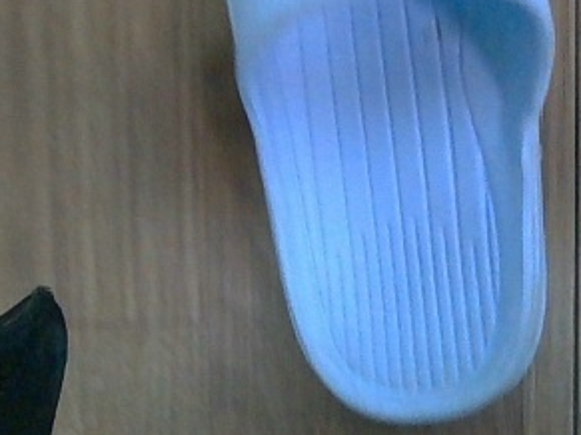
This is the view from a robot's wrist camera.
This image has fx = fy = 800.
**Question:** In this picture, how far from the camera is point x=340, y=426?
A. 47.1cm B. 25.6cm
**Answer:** B

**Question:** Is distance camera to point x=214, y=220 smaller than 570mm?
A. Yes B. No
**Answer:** A

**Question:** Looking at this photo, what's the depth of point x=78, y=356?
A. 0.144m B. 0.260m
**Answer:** B

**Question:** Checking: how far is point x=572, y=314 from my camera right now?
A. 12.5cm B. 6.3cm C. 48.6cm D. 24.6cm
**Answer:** D

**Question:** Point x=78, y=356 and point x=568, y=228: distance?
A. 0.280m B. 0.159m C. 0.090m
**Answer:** B

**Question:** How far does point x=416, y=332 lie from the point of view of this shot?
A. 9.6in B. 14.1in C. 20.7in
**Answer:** A

